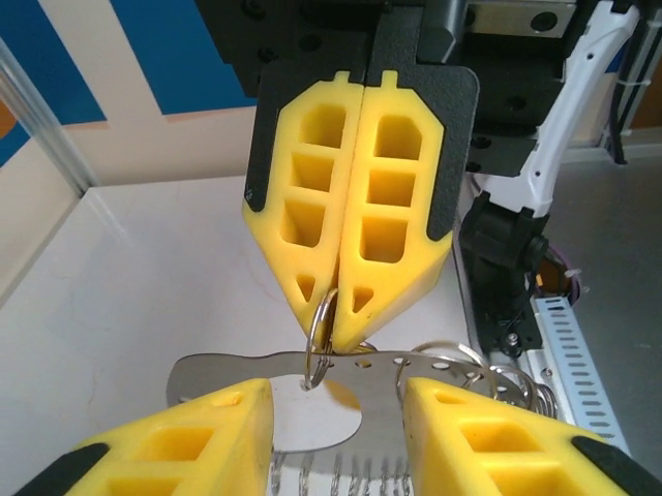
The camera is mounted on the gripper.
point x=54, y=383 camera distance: 21.0 inches
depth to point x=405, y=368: 4.0 inches
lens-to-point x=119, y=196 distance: 31.8 inches
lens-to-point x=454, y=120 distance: 3.5 inches
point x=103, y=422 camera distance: 19.2 inches
